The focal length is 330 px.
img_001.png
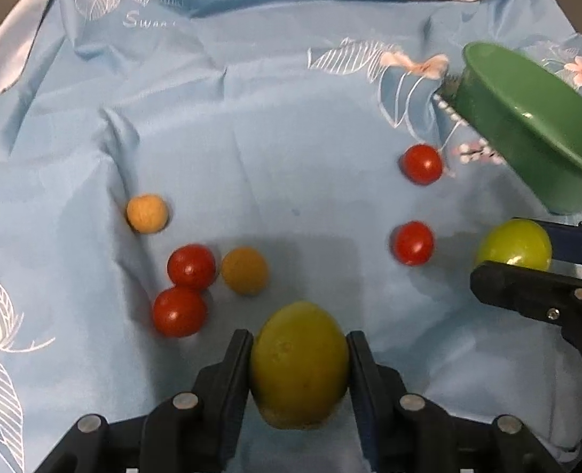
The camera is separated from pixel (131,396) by 0.122 m.
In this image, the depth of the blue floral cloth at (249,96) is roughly 0.276 m.
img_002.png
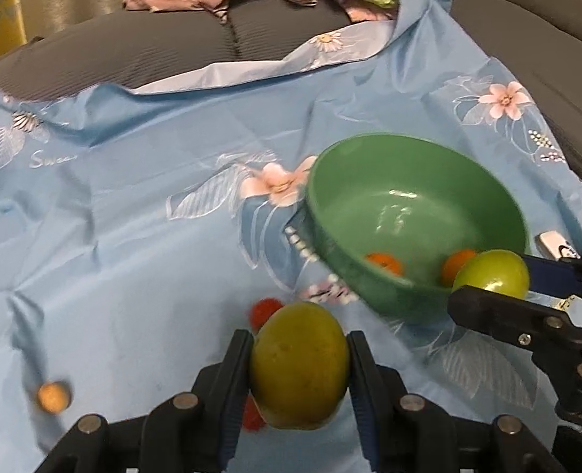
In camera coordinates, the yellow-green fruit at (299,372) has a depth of 0.090 m.
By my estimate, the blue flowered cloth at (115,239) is 0.291 m from the camera.
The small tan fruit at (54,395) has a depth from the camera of 0.187 m.
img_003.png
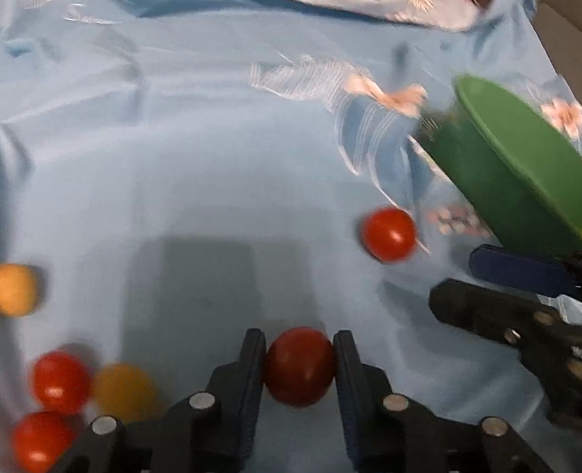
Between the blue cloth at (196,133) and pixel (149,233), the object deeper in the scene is the blue cloth at (196,133).
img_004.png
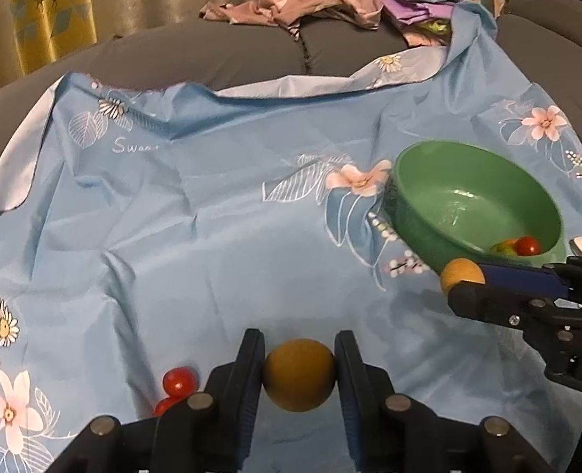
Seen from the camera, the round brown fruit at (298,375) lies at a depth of 0.099 m.
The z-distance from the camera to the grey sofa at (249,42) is 0.574 m.
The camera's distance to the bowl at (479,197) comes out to 0.391 m.
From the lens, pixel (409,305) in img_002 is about 0.229 m away.
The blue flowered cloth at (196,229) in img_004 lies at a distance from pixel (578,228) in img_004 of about 0.574 m.
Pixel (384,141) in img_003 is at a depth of 0.221 m.
